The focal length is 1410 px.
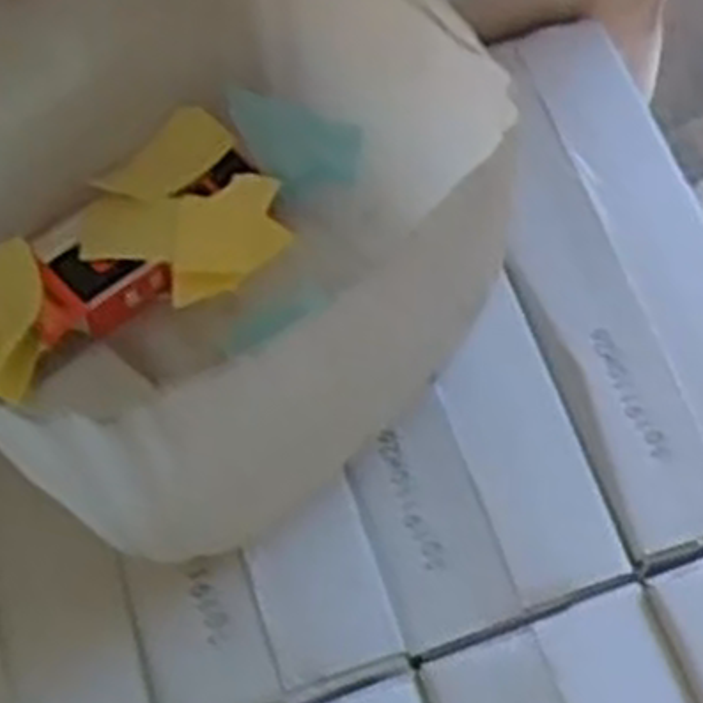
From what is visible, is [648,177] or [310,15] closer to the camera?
[310,15]

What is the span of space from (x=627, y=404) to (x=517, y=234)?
10.7 centimetres

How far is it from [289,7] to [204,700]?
311mm

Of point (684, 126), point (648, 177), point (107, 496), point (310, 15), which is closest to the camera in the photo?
point (107, 496)

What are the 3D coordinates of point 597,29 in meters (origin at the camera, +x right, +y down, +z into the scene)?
(0.144, -0.189, 0.812)

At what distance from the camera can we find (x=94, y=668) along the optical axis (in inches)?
24.86

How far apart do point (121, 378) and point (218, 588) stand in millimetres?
112

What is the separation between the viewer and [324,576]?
648mm

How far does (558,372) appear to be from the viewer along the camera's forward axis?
69.2 cm

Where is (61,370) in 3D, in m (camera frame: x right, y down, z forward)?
(-0.135, 0.009, 0.680)

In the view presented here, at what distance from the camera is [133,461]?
0.516 m

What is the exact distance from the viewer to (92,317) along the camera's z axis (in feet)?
2.260

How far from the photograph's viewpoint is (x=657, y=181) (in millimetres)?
762

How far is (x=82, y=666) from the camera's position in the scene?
0.633 meters

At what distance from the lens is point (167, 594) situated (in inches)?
25.31

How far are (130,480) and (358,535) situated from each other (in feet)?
0.517

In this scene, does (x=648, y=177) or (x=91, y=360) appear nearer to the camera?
(x=91, y=360)

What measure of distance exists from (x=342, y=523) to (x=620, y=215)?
0.226m

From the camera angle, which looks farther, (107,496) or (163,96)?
(163,96)

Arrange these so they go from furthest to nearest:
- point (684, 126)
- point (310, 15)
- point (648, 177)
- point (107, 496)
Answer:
1. point (684, 126)
2. point (648, 177)
3. point (310, 15)
4. point (107, 496)

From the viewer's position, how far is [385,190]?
70.1 centimetres

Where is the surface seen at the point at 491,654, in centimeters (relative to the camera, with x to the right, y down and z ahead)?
(6.2, 13.5, 63.0)

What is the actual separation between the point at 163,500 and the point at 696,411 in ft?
0.896
